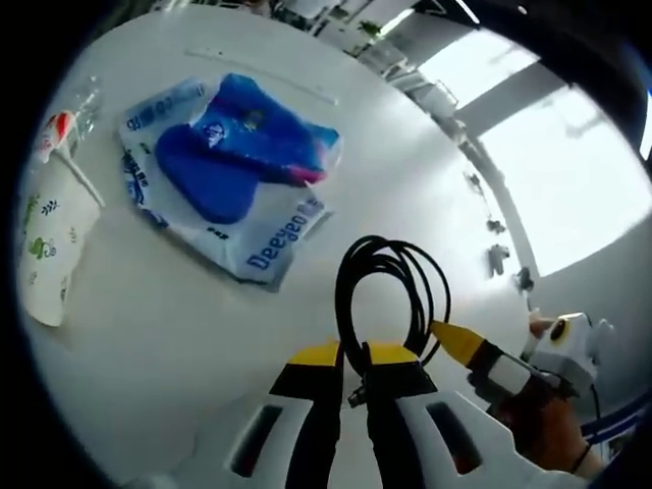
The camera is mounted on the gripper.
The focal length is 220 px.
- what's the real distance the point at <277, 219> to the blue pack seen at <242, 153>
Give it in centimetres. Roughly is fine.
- 6 centimetres
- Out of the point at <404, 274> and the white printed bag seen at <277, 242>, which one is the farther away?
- the point at <404, 274>
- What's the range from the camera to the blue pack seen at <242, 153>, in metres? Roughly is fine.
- 0.15 metres
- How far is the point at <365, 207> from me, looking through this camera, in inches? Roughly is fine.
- 10 inches
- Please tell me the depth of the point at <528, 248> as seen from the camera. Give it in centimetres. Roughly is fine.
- 154 centimetres
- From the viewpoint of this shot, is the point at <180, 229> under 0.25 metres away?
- yes
